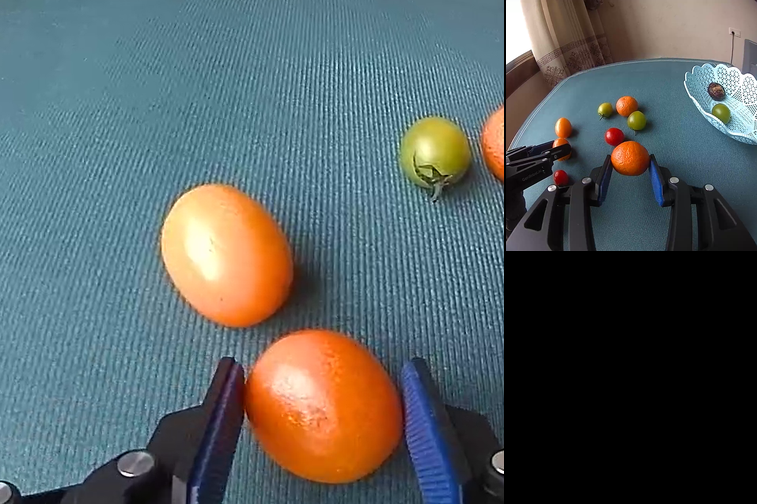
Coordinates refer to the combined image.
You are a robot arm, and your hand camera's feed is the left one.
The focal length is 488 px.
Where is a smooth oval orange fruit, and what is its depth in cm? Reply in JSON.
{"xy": [322, 404], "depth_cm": 11.0}
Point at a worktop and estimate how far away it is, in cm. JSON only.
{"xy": [8, 143], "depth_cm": 18.4}
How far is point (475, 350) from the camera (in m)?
0.16
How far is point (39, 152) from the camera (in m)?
0.18
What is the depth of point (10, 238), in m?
0.16
